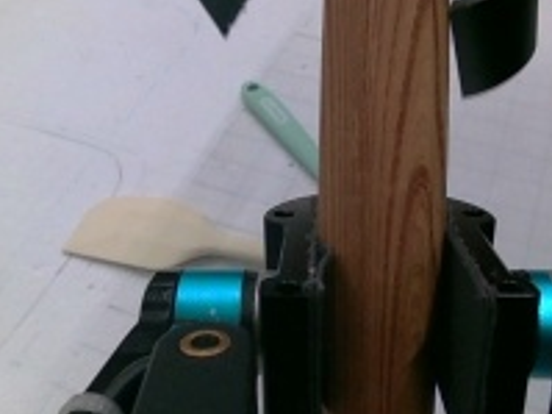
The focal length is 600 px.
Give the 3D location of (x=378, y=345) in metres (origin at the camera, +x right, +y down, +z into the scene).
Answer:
(0.015, 0.021, 0.088)

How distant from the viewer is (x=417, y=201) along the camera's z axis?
8.5 cm

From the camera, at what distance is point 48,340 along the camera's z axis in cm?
25.9

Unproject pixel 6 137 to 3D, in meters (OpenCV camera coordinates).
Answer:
(-0.148, -0.038, 0.343)

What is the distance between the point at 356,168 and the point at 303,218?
0.84 inches

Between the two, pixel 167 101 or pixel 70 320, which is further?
pixel 167 101

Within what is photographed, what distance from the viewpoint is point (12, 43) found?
15.80 inches

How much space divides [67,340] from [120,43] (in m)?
0.212

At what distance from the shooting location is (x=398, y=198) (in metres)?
0.085

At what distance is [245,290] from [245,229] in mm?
205

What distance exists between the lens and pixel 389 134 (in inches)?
3.30

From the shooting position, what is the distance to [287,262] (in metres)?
0.085

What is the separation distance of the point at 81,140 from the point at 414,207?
28.4 centimetres

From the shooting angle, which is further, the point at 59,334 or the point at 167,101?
the point at 167,101

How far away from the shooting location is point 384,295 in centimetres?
8.7

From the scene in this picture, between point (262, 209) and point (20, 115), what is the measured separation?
159mm

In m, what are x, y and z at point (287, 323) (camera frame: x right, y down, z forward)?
(0.002, 0.015, 0.077)

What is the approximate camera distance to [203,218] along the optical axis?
11.61 inches

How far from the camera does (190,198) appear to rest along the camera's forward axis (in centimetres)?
30.5

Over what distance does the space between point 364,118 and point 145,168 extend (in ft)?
0.820

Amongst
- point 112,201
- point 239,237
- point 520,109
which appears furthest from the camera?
point 520,109

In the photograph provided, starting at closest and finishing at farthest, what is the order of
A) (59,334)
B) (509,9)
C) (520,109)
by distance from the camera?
(509,9)
(59,334)
(520,109)

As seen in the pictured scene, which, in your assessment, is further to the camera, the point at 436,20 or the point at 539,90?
the point at 539,90
